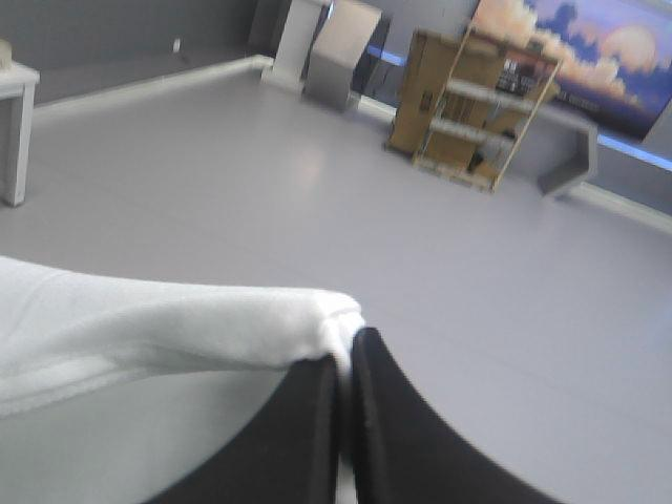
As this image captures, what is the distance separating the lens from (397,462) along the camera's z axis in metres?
0.07

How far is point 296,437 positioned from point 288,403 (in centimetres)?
1.0

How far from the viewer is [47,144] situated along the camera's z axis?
2657 millimetres

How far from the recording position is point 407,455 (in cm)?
7.0

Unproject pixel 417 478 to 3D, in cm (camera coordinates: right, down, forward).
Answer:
(1.0, 3.1, 6.4)

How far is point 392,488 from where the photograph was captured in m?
0.06

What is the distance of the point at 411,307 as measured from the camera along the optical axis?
7.735 ft

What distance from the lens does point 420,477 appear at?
64 mm

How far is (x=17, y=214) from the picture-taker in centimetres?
207.2

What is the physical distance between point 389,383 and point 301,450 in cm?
2.5

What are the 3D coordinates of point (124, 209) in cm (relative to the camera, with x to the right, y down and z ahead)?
(-95.1, -8.2, 235.4)

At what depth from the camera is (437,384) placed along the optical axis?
1918 millimetres

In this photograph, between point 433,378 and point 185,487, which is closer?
point 185,487

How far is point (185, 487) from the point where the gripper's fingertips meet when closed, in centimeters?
6.3

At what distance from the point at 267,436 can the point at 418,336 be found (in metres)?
2.16

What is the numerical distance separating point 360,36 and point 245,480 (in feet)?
16.53

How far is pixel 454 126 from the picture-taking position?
4.33 m

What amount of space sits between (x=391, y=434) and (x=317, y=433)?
0.01 meters

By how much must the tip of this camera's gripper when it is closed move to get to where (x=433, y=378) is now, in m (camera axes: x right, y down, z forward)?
(0.364, 0.531, 1.819)

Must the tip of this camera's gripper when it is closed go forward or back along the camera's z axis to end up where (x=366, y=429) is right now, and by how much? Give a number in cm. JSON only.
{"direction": "back", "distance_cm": 4.4}

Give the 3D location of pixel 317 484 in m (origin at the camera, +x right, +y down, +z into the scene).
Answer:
(-0.002, 0.031, 0.063)

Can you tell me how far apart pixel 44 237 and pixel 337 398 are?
2.19 metres

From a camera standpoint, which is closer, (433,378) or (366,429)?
(366,429)
